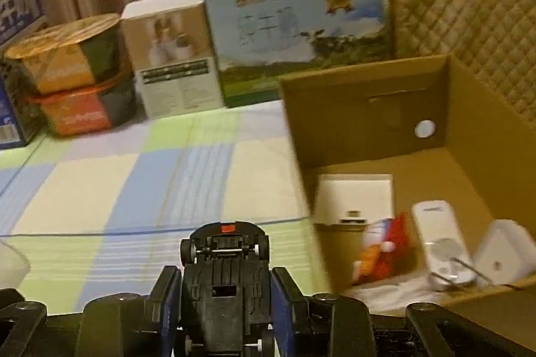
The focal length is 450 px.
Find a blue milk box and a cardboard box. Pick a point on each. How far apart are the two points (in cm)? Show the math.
Blue milk box: at (313, 14), depth: about 64.5 cm
Cardboard box: at (167, 38), depth: about 67.1 cm
Offset across the image: about 22.6 cm
Depth offset = 67.1 - 64.5 = 2.6 cm
Distance = sqrt(offset across the image^2 + depth offset^2) = sqrt(22.6^2 + 2.6^2) = 22.7 cm
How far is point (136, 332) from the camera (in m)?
0.093
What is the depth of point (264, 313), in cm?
12.5
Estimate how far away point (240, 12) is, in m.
0.643
